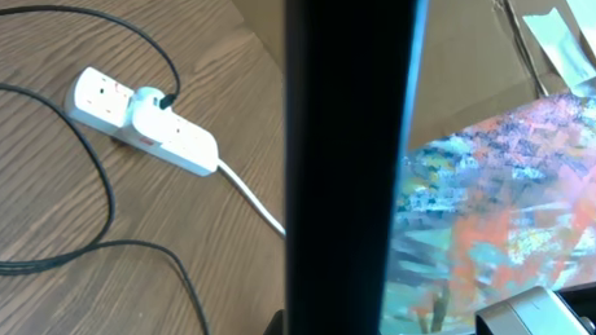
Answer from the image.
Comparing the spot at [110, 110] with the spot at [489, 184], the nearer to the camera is the spot at [110, 110].
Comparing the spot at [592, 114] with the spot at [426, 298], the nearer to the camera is the spot at [592, 114].
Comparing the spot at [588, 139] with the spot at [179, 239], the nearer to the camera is the spot at [179, 239].
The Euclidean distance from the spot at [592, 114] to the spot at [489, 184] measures 25.9 centimetres.
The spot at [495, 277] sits 117.6 centimetres from the camera.
